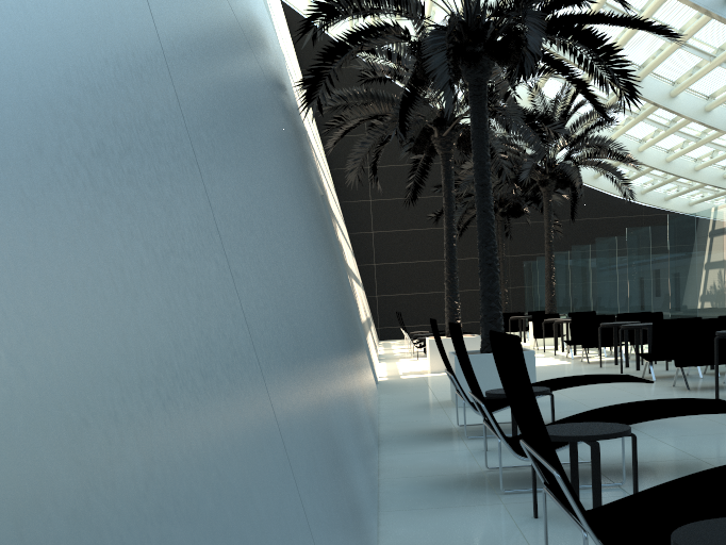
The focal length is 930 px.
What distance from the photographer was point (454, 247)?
17.8 m

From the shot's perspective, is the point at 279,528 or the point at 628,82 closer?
the point at 279,528

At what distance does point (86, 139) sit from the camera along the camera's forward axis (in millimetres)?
1530

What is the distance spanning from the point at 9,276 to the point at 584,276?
25.4 meters

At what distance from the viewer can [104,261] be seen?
4.59 ft

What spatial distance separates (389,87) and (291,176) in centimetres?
3027

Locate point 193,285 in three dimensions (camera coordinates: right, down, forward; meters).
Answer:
(-0.36, 0.03, 2.02)

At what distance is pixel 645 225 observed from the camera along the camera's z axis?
120 ft

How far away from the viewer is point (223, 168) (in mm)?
3185

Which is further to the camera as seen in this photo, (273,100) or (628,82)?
(628,82)

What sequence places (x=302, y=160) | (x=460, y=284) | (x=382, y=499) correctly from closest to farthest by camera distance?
(x=382, y=499) → (x=302, y=160) → (x=460, y=284)

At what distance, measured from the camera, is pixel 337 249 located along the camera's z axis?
1589 centimetres

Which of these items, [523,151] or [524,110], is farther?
[523,151]

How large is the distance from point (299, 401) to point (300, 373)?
0.35 metres

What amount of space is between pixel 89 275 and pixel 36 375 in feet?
1.08

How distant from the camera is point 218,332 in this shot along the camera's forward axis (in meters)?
2.14

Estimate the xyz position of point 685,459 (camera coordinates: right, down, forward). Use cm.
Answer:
(245, 141, 686)

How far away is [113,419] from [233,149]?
2.61 m

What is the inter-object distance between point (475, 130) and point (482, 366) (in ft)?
9.84

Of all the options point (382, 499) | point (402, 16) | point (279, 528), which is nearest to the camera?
point (279, 528)

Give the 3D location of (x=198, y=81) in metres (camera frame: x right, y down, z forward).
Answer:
(-0.55, -0.62, 3.25)

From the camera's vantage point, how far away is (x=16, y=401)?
3.01 feet

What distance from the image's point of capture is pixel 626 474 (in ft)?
21.1
